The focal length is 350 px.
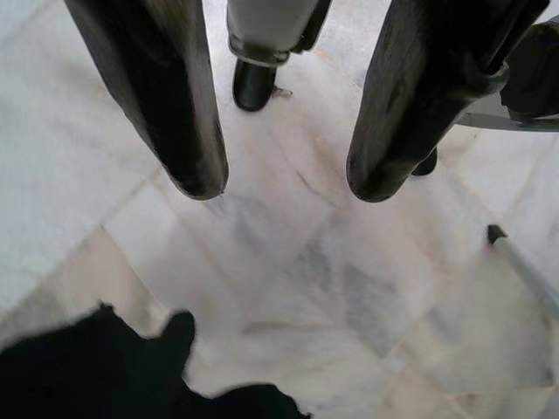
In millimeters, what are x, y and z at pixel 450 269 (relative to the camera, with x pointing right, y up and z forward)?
(336, -109, 668)

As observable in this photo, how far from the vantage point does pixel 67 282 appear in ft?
1.998

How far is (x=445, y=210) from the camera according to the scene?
0.665m

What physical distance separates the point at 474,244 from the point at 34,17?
2.981 ft

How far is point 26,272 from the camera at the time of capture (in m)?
0.606

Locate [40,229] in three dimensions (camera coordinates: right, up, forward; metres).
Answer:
(-0.420, -0.028, 0.608)

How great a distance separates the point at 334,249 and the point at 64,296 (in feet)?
1.621

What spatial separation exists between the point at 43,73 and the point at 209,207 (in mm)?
372

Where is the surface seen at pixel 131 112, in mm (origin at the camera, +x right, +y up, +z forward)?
(-28, 19, 65)

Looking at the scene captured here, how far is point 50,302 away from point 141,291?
160 mm

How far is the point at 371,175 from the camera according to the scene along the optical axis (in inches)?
3.37

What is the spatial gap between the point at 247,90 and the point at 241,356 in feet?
1.583

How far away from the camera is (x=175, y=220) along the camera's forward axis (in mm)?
625

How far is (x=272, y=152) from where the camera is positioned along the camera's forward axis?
635 millimetres

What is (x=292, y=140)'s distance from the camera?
63.7 centimetres

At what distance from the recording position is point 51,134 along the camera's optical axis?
0.609 m

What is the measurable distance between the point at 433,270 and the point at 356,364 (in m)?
0.235

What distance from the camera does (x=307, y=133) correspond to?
2.093 feet
